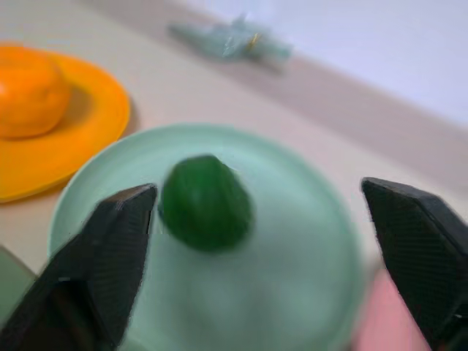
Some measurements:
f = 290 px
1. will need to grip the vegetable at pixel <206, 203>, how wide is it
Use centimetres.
About 5.8 centimetres.
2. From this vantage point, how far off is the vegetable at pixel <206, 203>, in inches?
About 6.0 inches.
